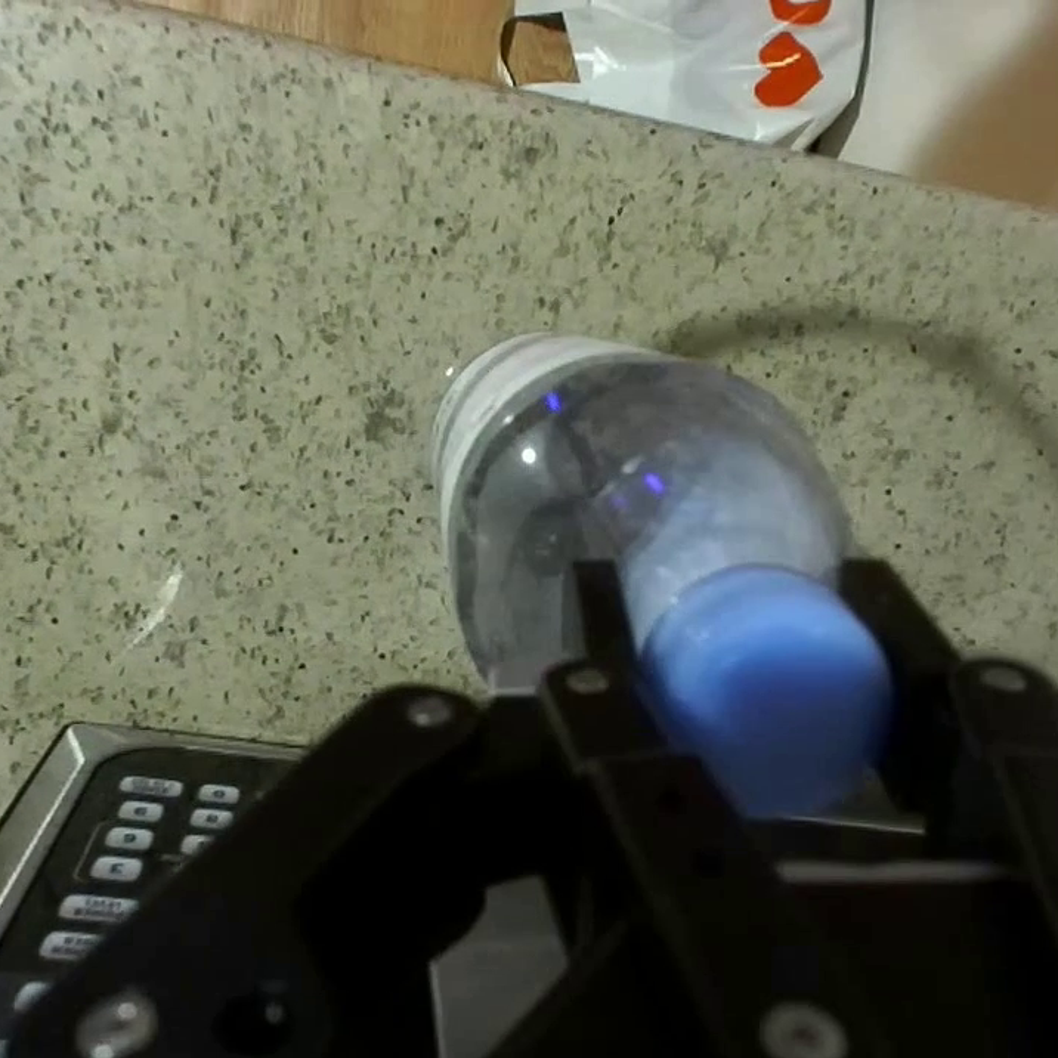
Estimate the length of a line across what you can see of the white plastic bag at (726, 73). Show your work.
Real size ~ 27.0 cm
Edge pixels: (578, 73), (857, 73)
Size in the image = 857 - 578 = 279 px
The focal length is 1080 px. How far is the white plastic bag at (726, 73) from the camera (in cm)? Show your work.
Depth = focal length * real size / size in the image = 1080 * 27.0 / 279 = 104.5 cm
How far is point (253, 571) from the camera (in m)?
0.379
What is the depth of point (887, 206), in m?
0.389
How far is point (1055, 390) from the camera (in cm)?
41.5
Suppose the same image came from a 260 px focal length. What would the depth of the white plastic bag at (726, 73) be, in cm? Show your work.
Depth = focal length * real size / size in the image = 260 * 27.0 / 279 = 25.2 cm
